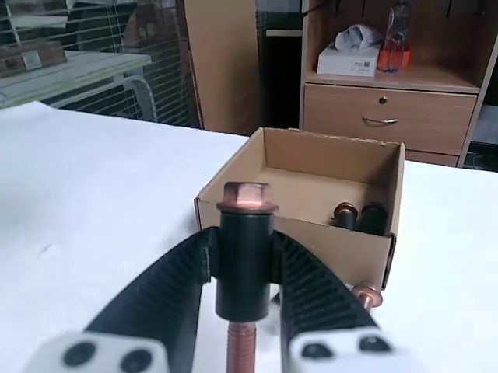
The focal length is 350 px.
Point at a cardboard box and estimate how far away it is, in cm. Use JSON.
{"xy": [341, 62], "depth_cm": 115.5}
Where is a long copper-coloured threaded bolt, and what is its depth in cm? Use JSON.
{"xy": [241, 350], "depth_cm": 13.1}
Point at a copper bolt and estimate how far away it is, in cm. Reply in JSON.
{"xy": [366, 291], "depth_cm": 24.5}
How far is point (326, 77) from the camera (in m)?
1.16
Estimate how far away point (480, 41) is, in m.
1.05
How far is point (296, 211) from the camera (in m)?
0.35
